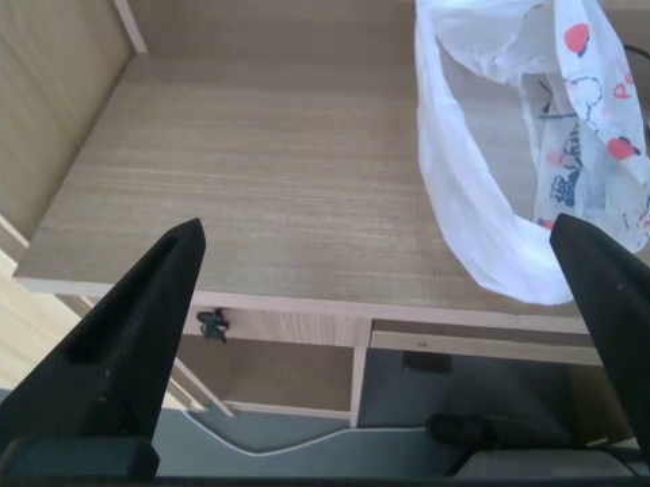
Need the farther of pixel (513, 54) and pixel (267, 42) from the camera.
pixel (267, 42)
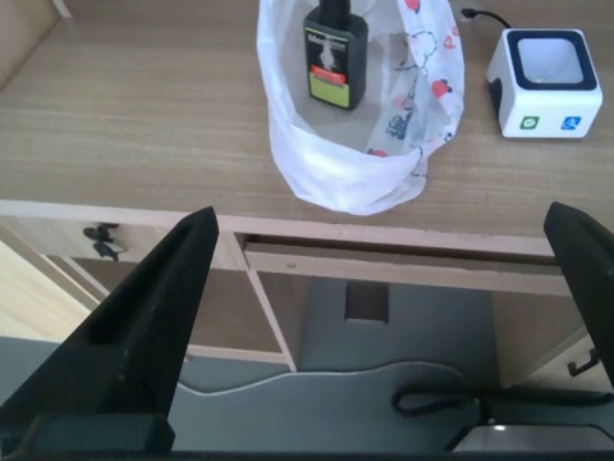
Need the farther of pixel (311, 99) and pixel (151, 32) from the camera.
pixel (151, 32)
